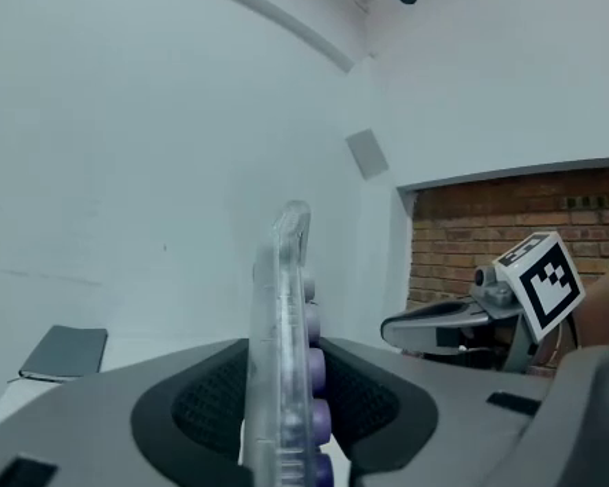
what is distance of the spot at pixel (359, 112) to the camera
[millimetres] Digits only. -> 964
How far apart, point to point, are the spot at pixel (369, 168) and the spot at pixel (319, 70)? [millimetres] Digits only. -> 593
Let me know the depth of the spot at pixel (356, 296). [millimetres] Digits only. -> 1054
Distance from camera to the spot at pixel (369, 168): does it exceed 560 millimeters? -> yes
Where along the depth axis is the spot at pixel (327, 72), counting from the camera? [millimetres] Digits only. -> 959
